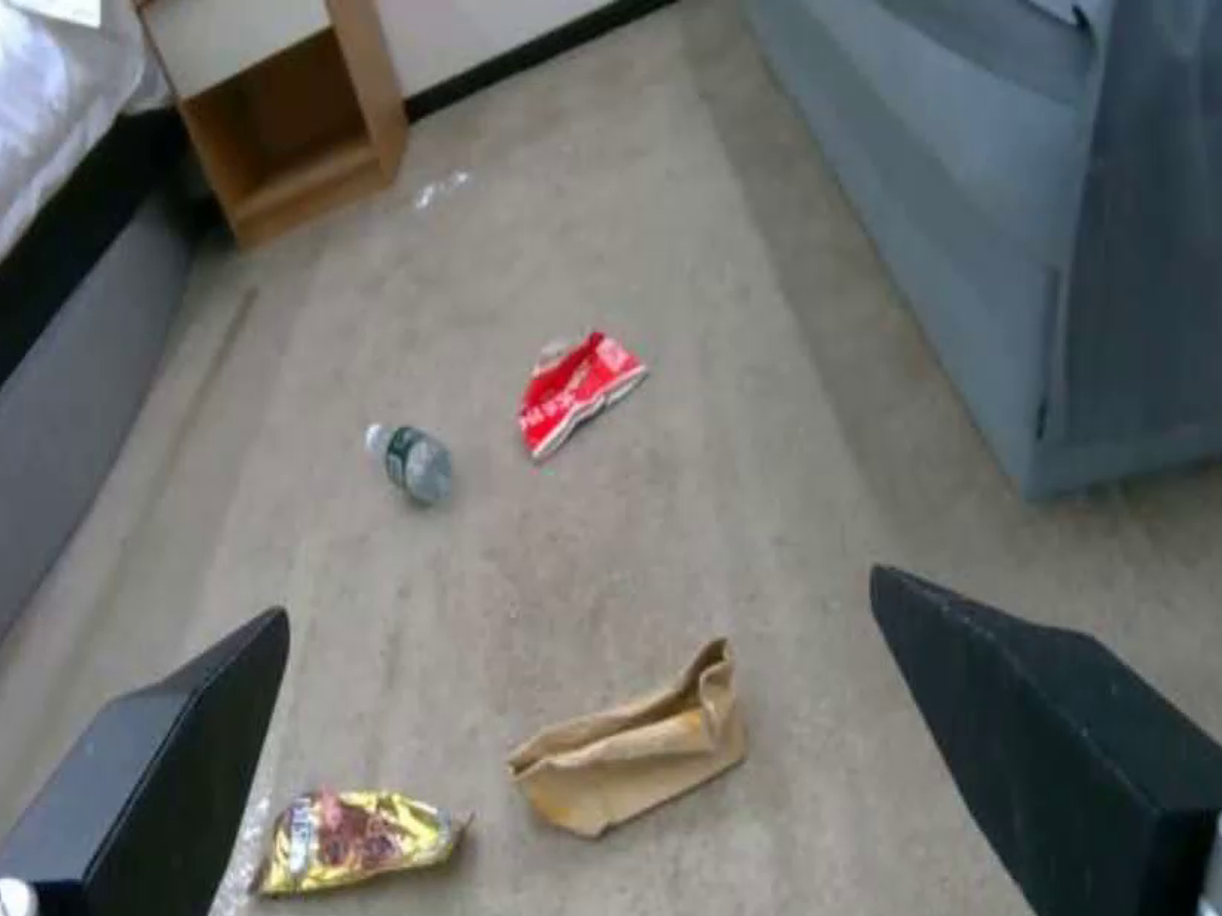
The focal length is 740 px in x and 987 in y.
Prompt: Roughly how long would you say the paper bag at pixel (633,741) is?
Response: 16.8 cm

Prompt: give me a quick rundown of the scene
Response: A few bits of litter are lying on a beige-grey carpet: a plastic bottle, a red wrapper or bag, a brown paper piece and a shiny yellow wrapper. There's grey furniture or fabric on both sides and a wooden cabinet with an open shelf at the back. Two dark gripper fingers show at the lower edges.

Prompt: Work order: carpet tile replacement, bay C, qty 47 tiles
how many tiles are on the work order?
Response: 47 tiles

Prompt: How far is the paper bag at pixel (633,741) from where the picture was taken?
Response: 54.9 cm

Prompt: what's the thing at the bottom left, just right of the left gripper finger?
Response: It's a shiny yellow and brown snack-style wrapper, lying crumpled on the floor.

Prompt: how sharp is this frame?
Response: Soft and a bit blurry overall

